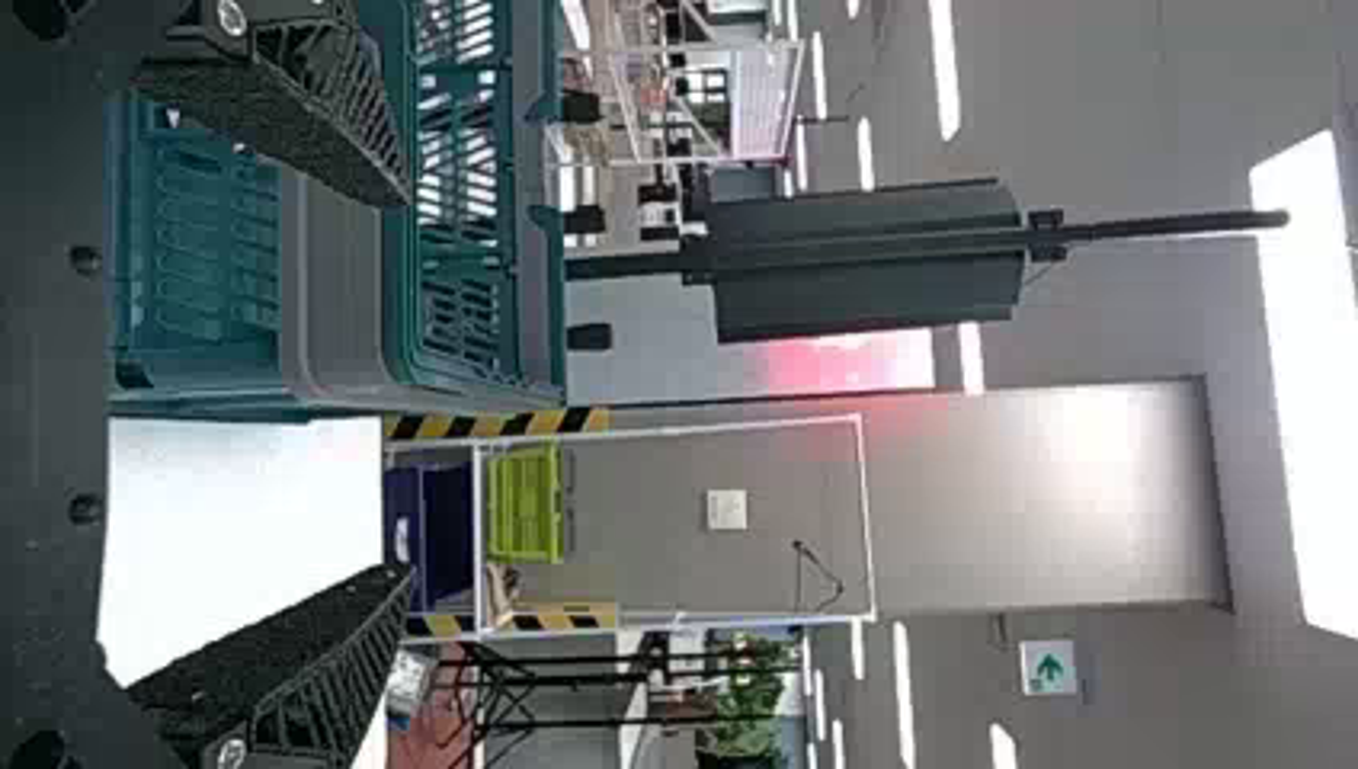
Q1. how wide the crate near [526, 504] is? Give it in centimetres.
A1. 21 centimetres.

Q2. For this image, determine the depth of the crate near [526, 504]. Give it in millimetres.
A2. 1972 millimetres.

